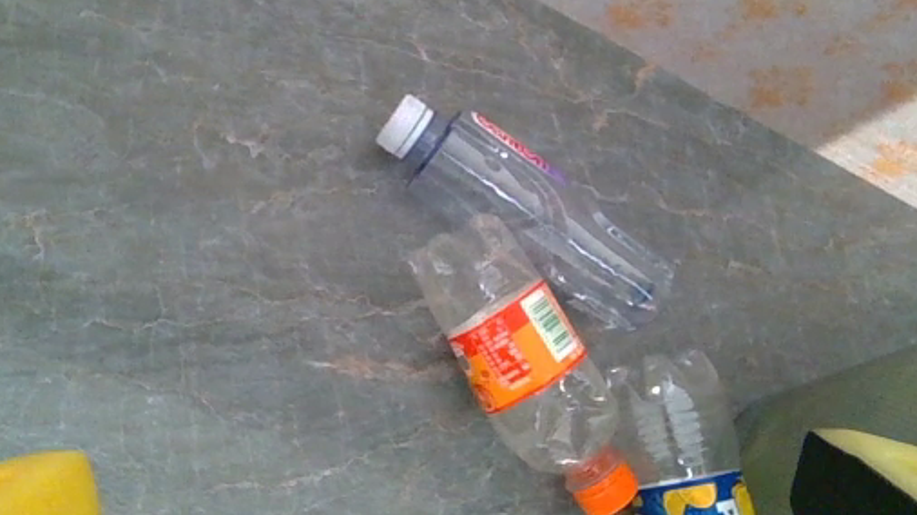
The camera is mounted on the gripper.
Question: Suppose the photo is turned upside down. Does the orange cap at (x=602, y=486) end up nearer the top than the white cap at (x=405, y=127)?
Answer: yes

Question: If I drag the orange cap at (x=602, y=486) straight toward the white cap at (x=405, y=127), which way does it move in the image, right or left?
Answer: left

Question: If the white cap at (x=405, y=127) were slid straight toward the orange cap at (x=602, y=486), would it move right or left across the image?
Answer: right

